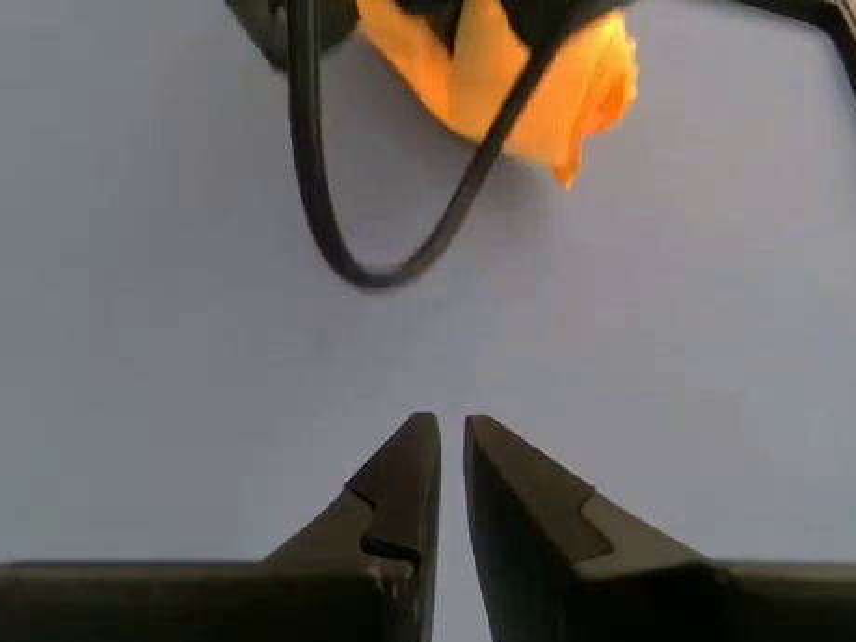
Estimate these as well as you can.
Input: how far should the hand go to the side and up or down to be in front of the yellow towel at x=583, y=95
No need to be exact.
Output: Right 3 inches, up 2 inches
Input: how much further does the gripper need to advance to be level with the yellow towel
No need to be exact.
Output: 7 inches
